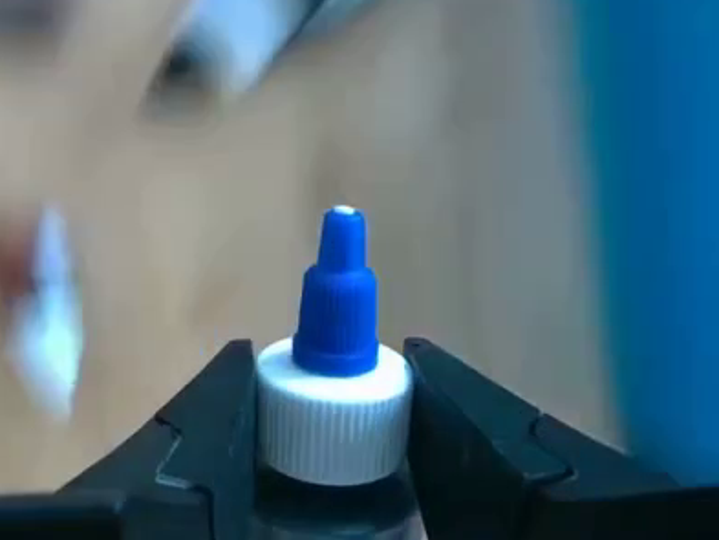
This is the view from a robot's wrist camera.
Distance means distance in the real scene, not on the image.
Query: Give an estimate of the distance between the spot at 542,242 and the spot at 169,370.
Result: 13 centimeters
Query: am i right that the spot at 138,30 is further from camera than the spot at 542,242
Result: No
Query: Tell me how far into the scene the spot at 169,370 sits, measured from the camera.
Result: 18 centimeters
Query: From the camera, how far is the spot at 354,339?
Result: 9 centimeters
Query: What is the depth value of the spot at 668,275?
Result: 22 centimeters
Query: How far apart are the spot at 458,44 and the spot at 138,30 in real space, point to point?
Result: 11 centimeters
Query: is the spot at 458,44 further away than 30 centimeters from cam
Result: No
